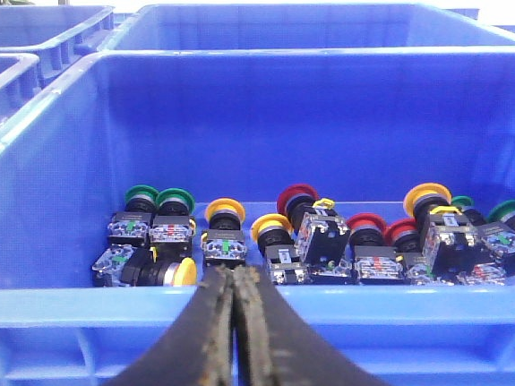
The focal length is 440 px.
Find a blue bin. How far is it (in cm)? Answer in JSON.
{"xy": [174, 27], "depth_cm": 67.3}
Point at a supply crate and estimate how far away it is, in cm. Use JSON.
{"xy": [363, 124], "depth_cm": 42.7}
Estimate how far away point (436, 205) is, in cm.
36.5
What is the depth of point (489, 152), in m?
0.446
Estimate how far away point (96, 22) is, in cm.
55.8
